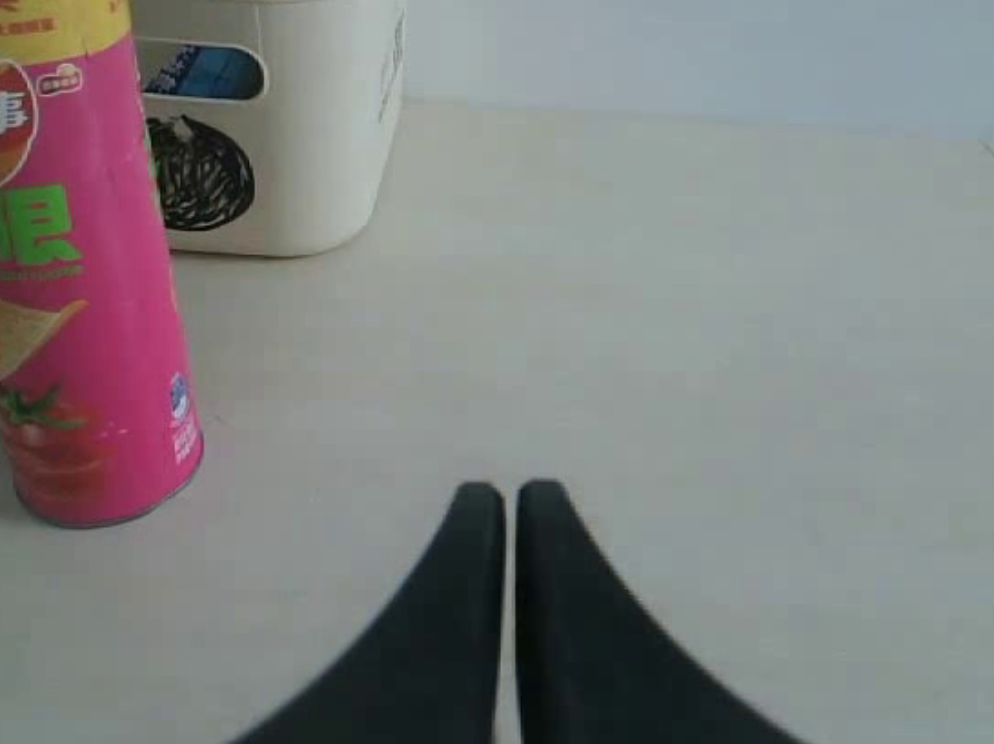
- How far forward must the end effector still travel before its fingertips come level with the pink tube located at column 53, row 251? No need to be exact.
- approx. 150 millimeters
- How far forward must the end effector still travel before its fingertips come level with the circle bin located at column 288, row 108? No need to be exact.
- approx. 320 millimeters
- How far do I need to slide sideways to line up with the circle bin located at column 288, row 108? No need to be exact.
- left by 104 millimeters
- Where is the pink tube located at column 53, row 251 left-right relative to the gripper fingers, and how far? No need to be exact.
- left by 133 millimeters
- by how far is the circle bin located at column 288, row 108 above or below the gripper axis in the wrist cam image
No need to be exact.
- up by 12 millimeters
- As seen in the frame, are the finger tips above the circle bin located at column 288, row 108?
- no
